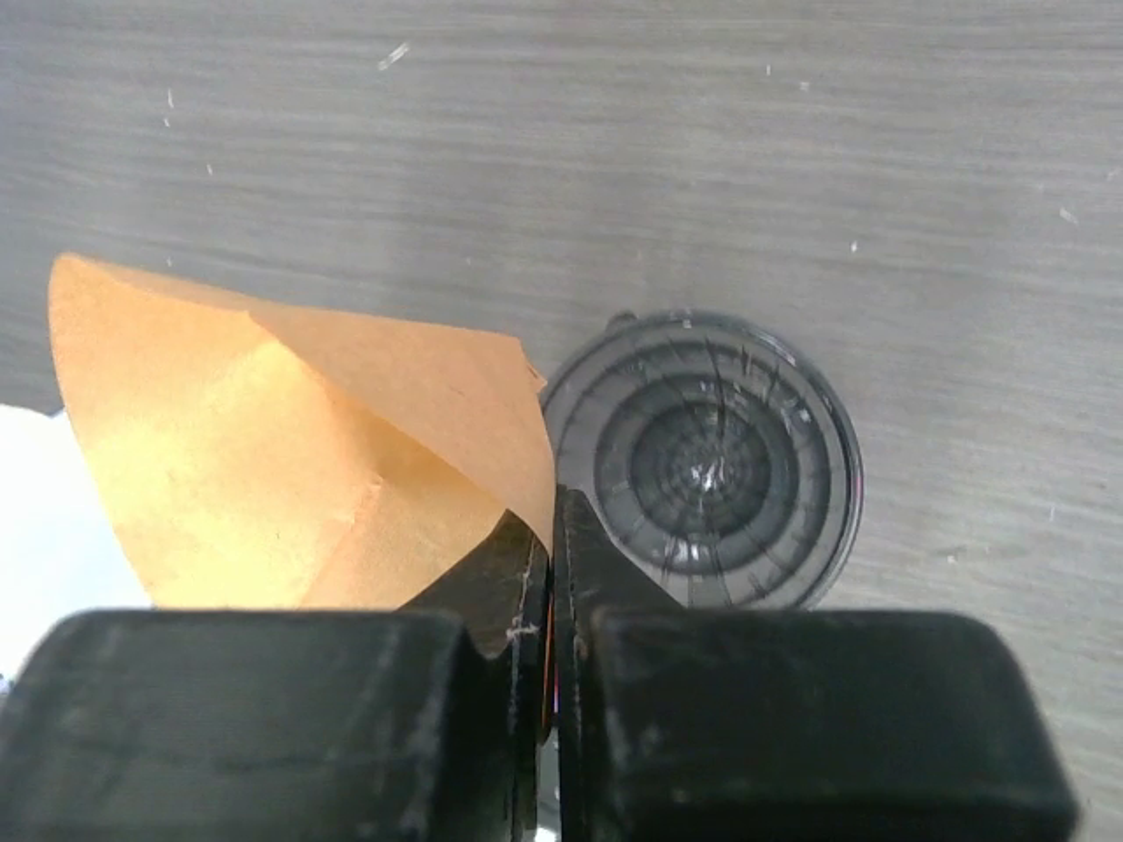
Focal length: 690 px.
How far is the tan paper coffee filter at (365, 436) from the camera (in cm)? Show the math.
True size ≈ 10.0 cm
Opposite edges: (74, 429), (548, 441)
Size in pixels = √((548 − 74)² + (441 − 429)²) = 474 px
Depth = focal length × true size / size in pixels = 690 × 10.0 / 474 = 14.6 cm
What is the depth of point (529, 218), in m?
0.409
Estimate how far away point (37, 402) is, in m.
0.534
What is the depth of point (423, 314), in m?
0.431
